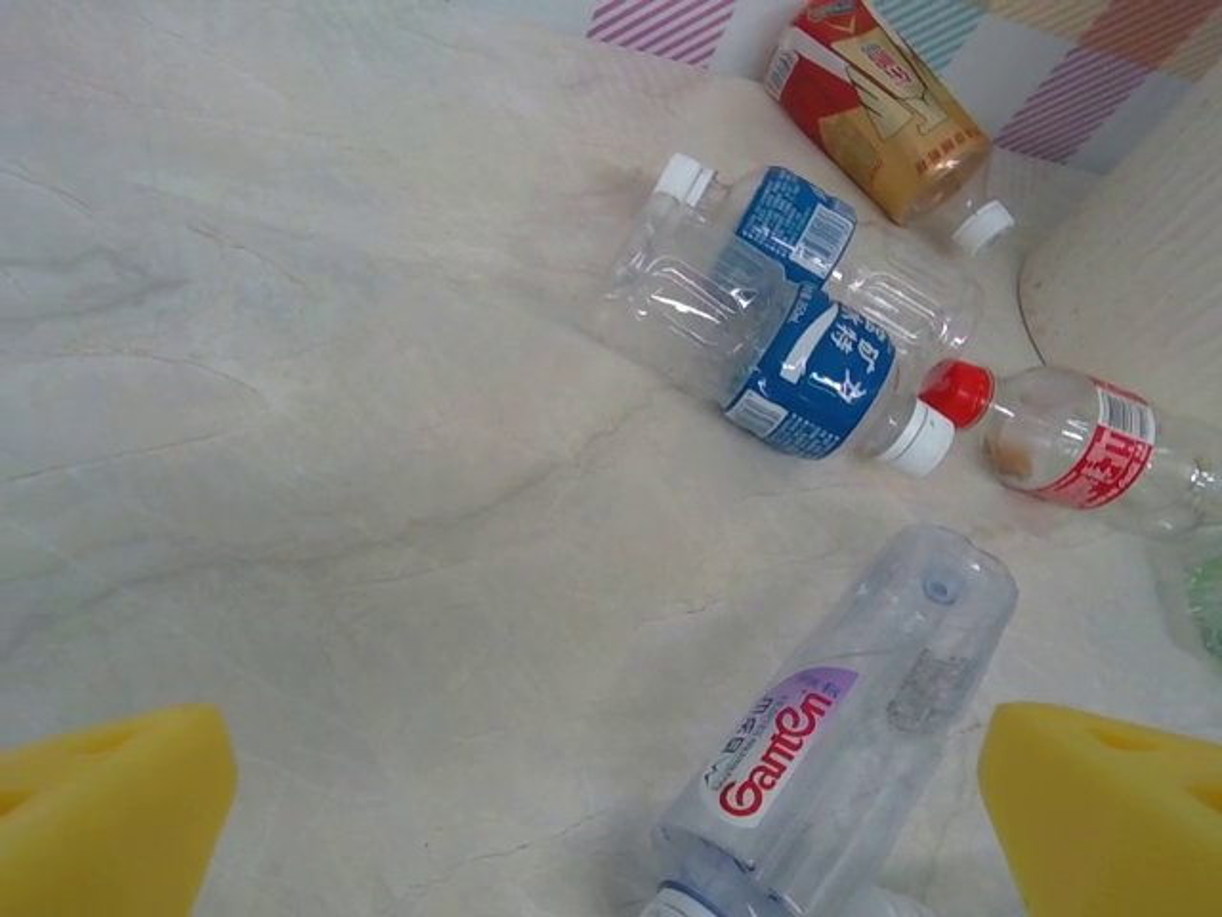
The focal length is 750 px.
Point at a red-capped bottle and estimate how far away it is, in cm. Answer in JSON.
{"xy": [1075, 440], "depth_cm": 33.6}
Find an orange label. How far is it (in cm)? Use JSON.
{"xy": [846, 77], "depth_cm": 44.4}
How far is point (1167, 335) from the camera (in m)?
0.383
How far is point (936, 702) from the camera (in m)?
0.237
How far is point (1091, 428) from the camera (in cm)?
33.4
